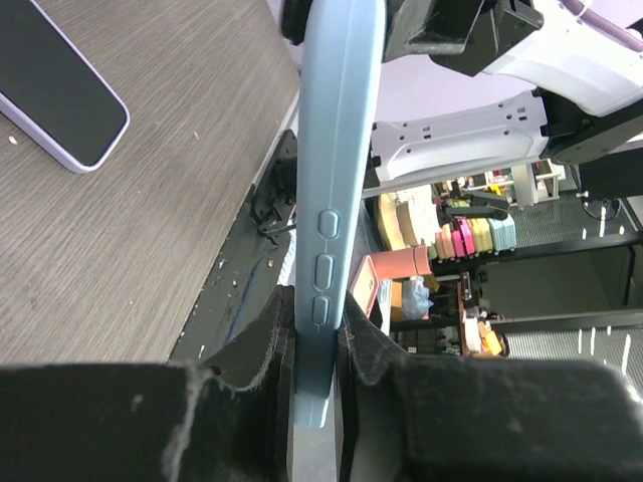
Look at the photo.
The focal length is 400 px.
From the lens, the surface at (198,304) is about 376 mm away.
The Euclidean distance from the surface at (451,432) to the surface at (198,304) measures 372 mm.
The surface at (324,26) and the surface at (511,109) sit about 446 mm from each other.
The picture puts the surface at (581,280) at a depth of 4838 mm.
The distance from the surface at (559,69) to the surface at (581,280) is 5464 mm.
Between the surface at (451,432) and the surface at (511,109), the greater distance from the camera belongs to the surface at (511,109).
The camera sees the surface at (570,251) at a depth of 4975 mm.
